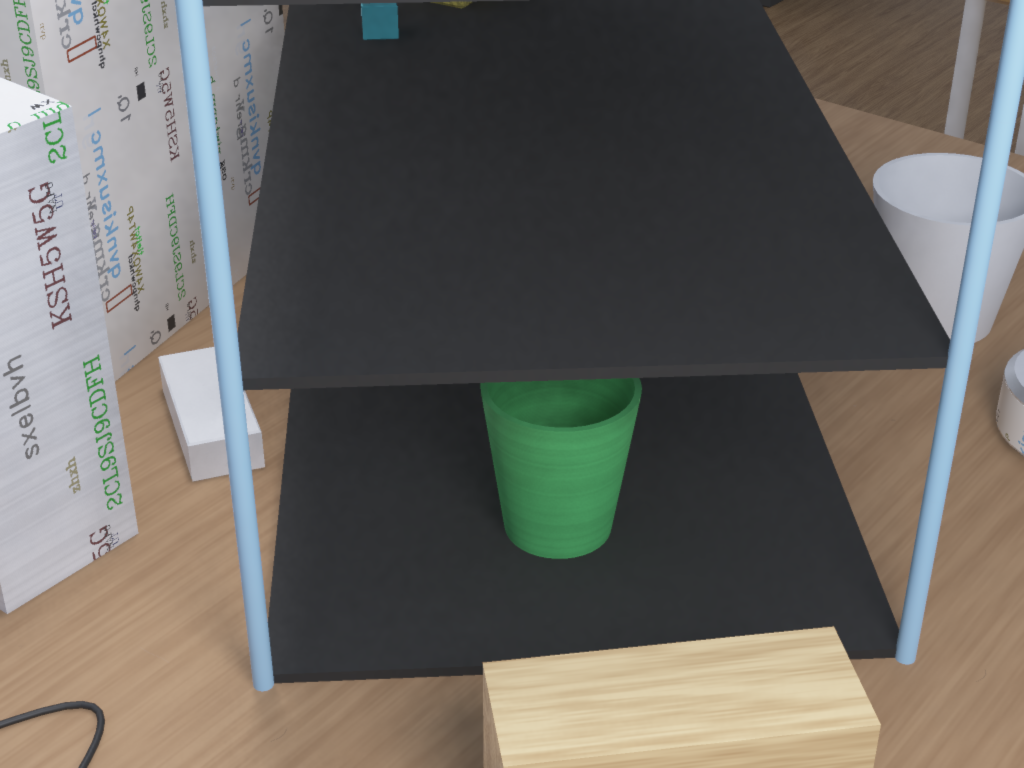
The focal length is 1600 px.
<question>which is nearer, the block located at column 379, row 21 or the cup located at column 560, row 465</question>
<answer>The cup</answer>
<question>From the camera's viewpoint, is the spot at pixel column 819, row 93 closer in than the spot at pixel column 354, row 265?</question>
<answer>No</answer>
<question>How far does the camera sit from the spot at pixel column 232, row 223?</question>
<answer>36.4 inches</answer>
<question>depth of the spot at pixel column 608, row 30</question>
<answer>34.6 inches</answer>
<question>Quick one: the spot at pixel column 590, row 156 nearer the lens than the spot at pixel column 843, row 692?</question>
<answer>No</answer>
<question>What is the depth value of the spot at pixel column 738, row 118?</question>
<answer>30.6 inches</answer>
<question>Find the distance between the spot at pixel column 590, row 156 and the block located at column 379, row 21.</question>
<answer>7.2 inches</answer>
